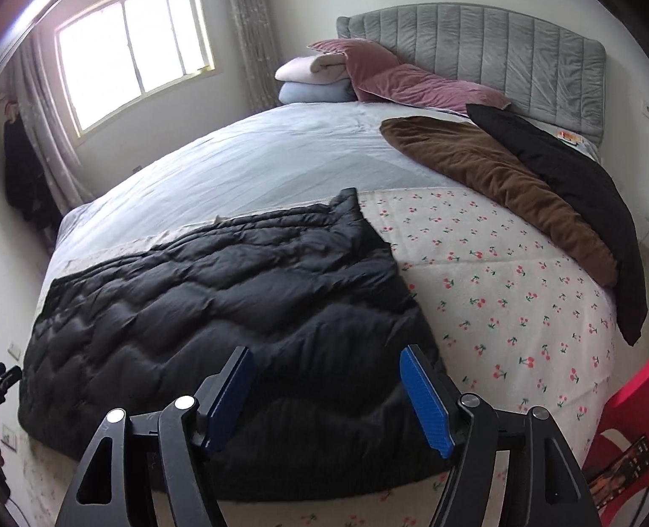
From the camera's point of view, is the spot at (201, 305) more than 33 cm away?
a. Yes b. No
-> b.
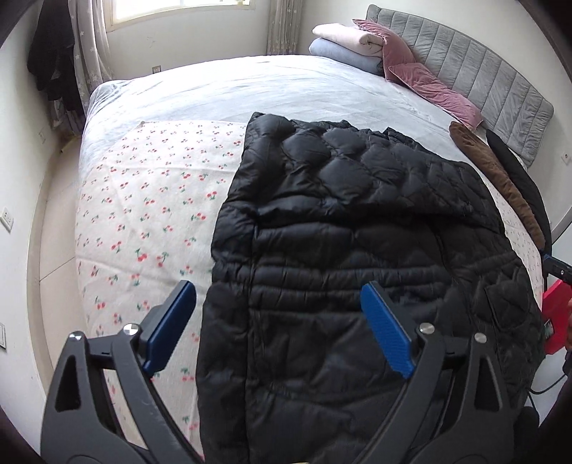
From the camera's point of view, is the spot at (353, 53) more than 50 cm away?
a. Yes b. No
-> a.
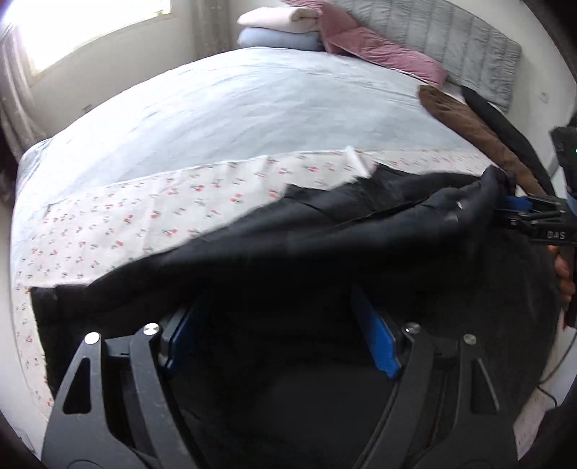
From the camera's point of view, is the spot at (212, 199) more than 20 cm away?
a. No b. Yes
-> b.
